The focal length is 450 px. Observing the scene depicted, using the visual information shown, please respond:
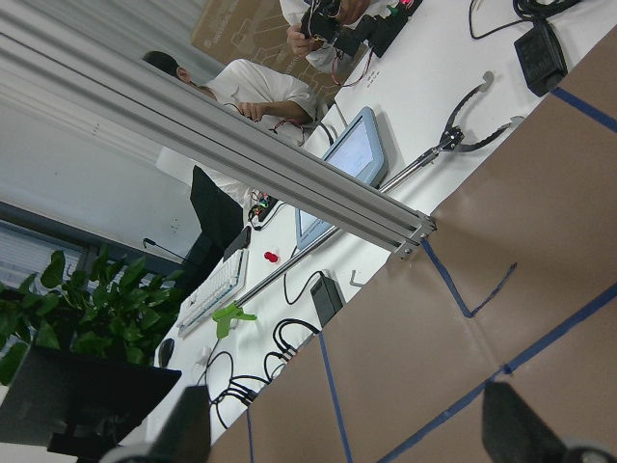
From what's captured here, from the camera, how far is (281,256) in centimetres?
111.6

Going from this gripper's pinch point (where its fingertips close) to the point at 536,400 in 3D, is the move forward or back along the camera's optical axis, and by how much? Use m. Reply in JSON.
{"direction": "forward", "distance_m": 0.254}

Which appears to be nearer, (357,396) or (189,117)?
(189,117)

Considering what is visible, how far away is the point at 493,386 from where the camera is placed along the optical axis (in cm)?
13.8

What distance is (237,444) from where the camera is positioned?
32.51 inches

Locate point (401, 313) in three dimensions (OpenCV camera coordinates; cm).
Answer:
(12.1, 11.0, 59.8)

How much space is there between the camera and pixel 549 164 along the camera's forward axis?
49.4cm

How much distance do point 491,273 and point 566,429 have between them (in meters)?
0.174

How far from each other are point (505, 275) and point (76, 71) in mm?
472

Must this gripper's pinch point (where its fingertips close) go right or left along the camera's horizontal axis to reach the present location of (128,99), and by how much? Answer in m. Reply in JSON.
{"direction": "left", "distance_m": 0.184}

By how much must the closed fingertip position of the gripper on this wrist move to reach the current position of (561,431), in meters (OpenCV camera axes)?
(0.206, 0.116, 0.227)

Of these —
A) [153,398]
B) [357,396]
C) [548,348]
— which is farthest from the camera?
[153,398]

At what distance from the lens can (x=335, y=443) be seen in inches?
24.21

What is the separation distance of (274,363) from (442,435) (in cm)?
45.3

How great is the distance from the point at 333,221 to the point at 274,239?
64.2 cm

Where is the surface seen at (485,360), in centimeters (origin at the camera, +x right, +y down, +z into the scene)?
(18.4, 13.6, 47.2)

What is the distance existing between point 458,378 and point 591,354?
0.142 meters

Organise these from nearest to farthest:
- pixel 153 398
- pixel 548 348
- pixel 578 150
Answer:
pixel 548 348, pixel 578 150, pixel 153 398

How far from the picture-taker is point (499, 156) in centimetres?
55.6

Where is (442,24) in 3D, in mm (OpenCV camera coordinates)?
(269, -421, 910)

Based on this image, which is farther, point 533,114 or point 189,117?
point 533,114

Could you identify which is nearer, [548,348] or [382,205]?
[548,348]

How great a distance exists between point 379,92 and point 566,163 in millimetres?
612

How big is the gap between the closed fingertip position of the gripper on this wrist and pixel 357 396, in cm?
48.5

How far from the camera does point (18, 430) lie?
3.498 feet

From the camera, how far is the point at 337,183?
0.527 metres

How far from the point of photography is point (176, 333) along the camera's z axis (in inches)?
63.28
